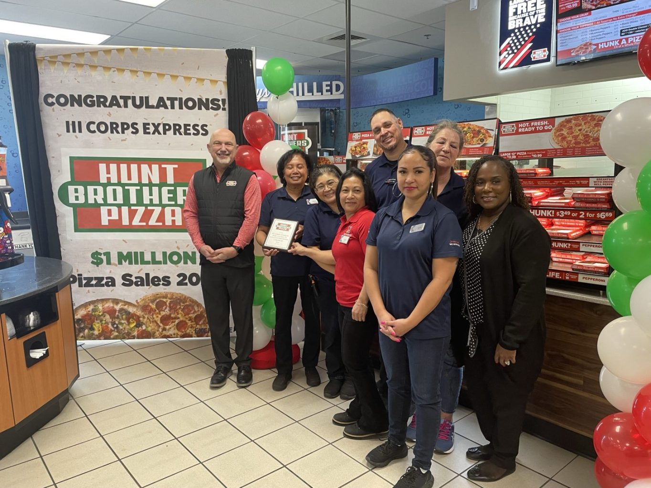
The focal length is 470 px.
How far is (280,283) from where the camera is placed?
3.25 m

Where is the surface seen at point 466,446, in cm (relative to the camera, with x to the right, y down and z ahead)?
(80, 115, 265)

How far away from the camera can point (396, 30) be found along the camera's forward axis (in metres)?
6.86

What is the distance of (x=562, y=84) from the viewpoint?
4.70 metres

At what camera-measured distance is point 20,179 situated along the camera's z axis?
794cm

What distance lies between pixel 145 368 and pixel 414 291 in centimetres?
261

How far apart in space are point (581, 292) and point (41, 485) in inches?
117

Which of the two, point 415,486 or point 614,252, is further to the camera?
point 415,486

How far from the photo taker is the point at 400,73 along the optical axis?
8.65 meters

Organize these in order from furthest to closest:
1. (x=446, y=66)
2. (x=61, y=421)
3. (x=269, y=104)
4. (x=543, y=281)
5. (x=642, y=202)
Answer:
(x=446, y=66)
(x=269, y=104)
(x=61, y=421)
(x=543, y=281)
(x=642, y=202)

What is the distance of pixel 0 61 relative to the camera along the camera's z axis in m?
7.70

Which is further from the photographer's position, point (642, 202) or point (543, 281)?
point (543, 281)

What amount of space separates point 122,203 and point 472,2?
14.2 ft

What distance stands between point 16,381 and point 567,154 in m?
3.39

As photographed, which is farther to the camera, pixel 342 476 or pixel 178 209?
pixel 178 209

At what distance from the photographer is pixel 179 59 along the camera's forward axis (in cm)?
385

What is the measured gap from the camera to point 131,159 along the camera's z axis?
3.94 meters

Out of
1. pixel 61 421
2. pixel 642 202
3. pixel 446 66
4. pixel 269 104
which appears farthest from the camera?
pixel 446 66

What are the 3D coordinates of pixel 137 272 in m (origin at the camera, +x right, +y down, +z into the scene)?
(-1.64, 0.25, 4.10)

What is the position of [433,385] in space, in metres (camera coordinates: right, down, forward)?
(0.49, 0.65, 2.14)

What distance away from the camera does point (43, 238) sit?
12.9 ft

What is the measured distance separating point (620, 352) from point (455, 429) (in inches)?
55.0

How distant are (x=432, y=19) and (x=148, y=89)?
4.17 metres
